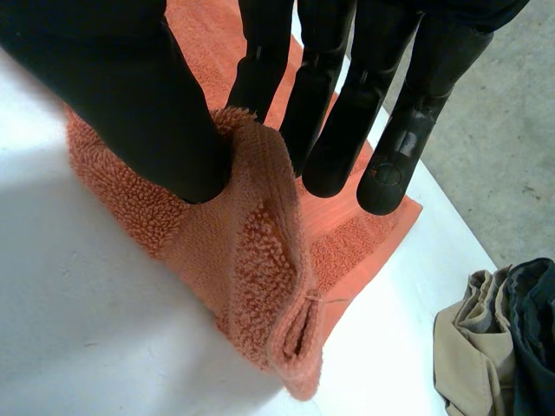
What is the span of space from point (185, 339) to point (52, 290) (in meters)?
0.05

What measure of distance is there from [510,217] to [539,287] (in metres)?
0.31

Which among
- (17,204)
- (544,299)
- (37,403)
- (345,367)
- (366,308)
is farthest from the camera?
(544,299)

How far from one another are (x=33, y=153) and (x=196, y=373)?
101 mm

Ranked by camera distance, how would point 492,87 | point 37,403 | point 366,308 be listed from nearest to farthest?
1. point 37,403
2. point 366,308
3. point 492,87

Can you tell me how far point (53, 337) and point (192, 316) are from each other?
0.158 feet

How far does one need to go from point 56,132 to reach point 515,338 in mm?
314

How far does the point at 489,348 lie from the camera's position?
241 mm

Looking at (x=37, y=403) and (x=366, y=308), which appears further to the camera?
(x=366, y=308)

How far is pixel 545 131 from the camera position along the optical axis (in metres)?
0.51

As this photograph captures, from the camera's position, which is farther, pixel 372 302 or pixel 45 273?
pixel 372 302

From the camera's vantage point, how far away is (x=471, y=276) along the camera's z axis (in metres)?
0.41

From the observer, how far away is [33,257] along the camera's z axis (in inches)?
4.27

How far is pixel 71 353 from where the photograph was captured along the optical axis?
0.10 m

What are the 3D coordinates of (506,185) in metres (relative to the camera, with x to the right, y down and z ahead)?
(0.380, -0.033, 0.555)

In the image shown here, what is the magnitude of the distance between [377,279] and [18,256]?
220 mm

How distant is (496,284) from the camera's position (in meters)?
0.34

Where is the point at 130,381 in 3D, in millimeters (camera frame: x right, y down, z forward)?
(-46, 57, 109)

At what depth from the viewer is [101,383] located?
10.4cm

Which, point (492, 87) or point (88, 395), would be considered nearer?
point (88, 395)

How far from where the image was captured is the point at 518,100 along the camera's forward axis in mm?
523

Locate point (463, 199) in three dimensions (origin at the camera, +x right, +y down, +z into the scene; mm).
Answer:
(330, -9, 593)

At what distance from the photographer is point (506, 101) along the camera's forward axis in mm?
531
